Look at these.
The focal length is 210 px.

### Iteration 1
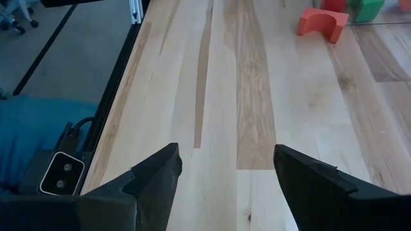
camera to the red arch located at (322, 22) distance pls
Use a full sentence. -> The z-distance from the camera to the red arch located at (322, 22) is 314 mm.
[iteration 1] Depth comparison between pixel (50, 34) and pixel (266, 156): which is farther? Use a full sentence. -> Between pixel (50, 34) and pixel (266, 156), the object deeper in the scene is pixel (50, 34).

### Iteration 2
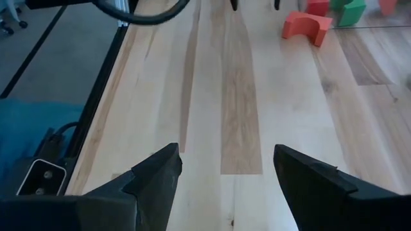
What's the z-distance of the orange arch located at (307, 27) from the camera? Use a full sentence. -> Looking through the camera, the orange arch located at (307, 27) is about 318 mm away.
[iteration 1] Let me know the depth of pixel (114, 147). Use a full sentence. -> The estimated depth of pixel (114, 147) from the camera is 272 mm.
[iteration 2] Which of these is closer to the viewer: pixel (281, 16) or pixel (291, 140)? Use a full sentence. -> Of pixel (281, 16) and pixel (291, 140), the one in front from the camera's view is pixel (291, 140).

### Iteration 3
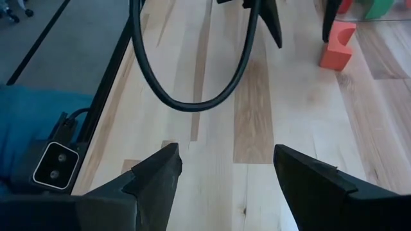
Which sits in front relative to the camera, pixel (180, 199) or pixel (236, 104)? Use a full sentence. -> Checking pixel (180, 199) against pixel (236, 104), the one with less depth is pixel (180, 199).
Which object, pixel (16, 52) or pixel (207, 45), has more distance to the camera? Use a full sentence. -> Between pixel (16, 52) and pixel (207, 45), the more distant from the lens is pixel (16, 52).
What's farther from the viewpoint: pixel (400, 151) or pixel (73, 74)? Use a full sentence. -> Between pixel (400, 151) and pixel (73, 74), the one lying at greater depth is pixel (73, 74).

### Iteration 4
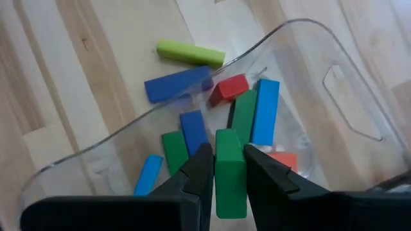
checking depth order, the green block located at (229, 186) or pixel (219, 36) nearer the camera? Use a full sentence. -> Of the two, the green block located at (229, 186) and pixel (219, 36), the one nearest the camera is the green block located at (229, 186).

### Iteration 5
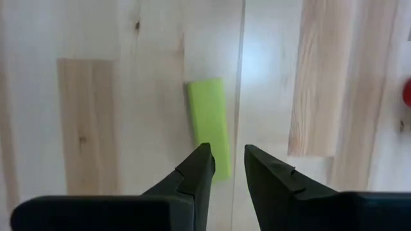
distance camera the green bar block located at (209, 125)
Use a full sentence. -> The depth at the green bar block located at (209, 125) is 151 mm.
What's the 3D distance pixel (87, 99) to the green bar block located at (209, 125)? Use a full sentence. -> The estimated distance from the green bar block located at (209, 125) to pixel (87, 99) is 92 mm.
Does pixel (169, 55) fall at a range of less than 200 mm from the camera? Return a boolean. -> true

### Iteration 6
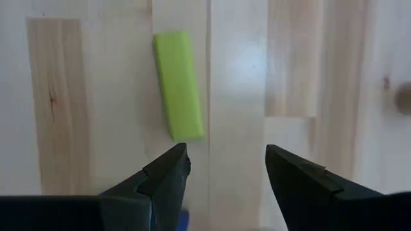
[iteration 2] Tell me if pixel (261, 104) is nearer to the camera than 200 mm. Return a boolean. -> false
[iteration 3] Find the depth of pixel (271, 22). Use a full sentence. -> The distance from the camera to pixel (271, 22) comes out to 257 mm.
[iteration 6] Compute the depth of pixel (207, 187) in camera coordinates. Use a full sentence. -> From where the picture was taken, pixel (207, 187) is about 173 mm away.
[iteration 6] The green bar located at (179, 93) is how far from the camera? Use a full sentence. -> The camera is separated from the green bar located at (179, 93) by 150 mm.
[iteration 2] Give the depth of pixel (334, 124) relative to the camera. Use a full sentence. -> Looking through the camera, pixel (334, 124) is about 246 mm away.
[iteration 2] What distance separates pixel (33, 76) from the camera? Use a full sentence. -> Seen from the camera, pixel (33, 76) lies at a depth of 1696 mm.
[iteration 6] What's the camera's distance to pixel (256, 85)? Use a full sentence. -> The estimated depth of pixel (256, 85) from the camera is 166 mm.
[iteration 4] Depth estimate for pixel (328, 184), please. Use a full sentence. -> The distance between the lens and pixel (328, 184) is 263 mm.
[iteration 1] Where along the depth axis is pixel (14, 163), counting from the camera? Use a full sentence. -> From the lens, pixel (14, 163) is about 488 mm away.
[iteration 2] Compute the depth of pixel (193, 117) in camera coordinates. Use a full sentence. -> The depth at pixel (193, 117) is 278 mm.
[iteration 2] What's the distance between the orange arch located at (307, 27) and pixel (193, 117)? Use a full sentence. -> In the real scene, the orange arch located at (307, 27) and pixel (193, 117) are separated by 224 mm, point to point.
